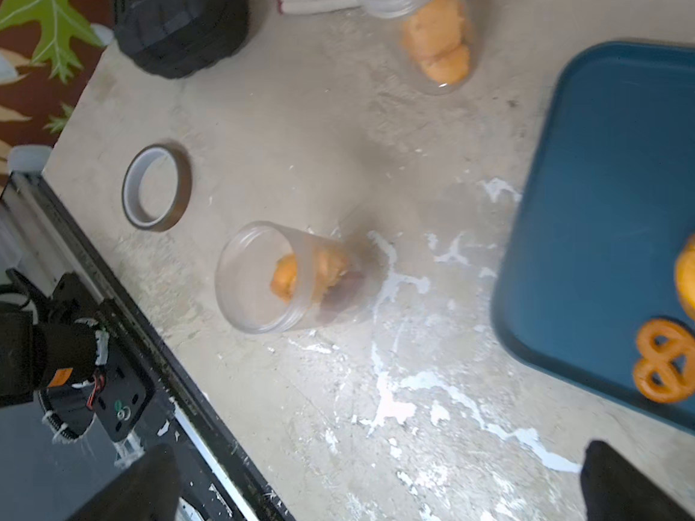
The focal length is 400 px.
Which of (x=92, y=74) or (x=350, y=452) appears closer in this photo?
(x=350, y=452)

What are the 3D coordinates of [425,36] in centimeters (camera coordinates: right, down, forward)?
(5.6, -14.9, 27.8)

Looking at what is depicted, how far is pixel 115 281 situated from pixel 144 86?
8.78 inches

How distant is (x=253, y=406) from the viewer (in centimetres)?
39.4

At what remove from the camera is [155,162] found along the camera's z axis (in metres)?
0.480

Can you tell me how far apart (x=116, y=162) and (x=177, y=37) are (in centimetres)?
18.4

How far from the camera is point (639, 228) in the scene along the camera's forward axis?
257mm

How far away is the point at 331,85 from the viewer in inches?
15.03

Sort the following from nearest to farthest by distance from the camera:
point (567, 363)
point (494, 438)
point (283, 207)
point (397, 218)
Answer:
point (567, 363), point (494, 438), point (397, 218), point (283, 207)

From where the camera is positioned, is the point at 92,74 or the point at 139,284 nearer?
the point at 139,284

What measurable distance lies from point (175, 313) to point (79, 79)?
0.386 m

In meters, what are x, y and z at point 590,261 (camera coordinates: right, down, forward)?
(0.170, 0.000, 0.270)

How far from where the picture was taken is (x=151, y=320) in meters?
0.464

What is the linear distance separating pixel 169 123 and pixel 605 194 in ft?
1.483

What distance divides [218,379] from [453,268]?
0.253 m

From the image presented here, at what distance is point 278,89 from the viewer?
0.410m

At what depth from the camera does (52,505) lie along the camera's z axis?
0.503 metres

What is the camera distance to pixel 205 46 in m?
0.421

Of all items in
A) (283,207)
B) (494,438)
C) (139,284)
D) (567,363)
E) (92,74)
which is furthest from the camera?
(92,74)

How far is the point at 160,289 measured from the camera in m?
0.462

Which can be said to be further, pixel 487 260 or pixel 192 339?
pixel 192 339

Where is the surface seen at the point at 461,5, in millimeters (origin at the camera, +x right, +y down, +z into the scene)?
(82, -171, 276)

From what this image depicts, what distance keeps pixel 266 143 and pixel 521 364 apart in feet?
0.986
